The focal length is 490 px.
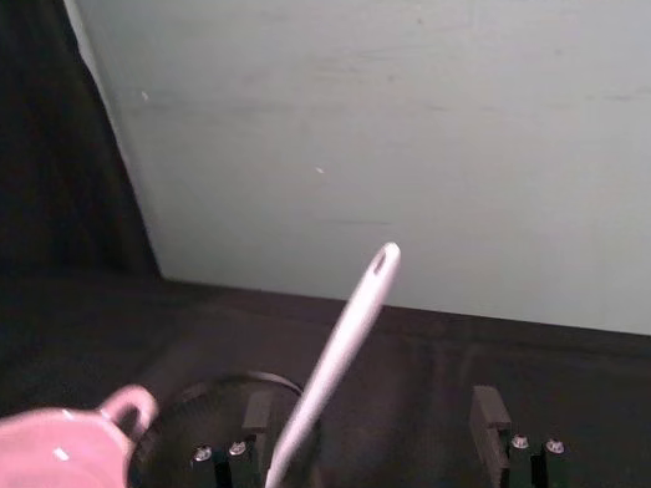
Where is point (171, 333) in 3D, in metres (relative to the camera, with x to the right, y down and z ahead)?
(-0.154, 0.089, 0.497)

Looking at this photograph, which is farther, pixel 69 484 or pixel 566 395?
pixel 566 395

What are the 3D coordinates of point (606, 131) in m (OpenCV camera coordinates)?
(0.363, -0.146, 0.613)

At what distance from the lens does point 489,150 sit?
681mm

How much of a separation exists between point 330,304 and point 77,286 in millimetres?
334

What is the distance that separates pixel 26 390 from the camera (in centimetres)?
45.2

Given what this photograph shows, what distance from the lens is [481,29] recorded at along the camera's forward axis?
0.615 m

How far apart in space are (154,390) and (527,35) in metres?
0.584

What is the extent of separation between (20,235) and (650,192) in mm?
1017

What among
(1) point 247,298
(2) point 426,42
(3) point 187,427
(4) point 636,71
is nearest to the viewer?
(3) point 187,427

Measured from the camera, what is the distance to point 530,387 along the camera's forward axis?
36.7 centimetres

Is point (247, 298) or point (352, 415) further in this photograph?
point (247, 298)

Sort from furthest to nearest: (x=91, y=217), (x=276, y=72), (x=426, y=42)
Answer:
(x=91, y=217) > (x=276, y=72) > (x=426, y=42)

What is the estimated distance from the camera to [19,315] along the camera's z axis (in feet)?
1.881

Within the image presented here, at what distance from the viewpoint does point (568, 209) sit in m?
0.677

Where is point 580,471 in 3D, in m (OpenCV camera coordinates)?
(0.158, 0.141, 0.303)

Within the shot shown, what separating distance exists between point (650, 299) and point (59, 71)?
1.014 meters

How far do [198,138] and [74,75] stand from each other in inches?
9.44

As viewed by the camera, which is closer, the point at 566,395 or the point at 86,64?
the point at 566,395

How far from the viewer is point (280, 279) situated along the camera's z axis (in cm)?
94.3

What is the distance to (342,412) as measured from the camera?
0.380 meters

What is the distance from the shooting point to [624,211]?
649 millimetres

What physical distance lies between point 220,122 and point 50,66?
30.9 centimetres
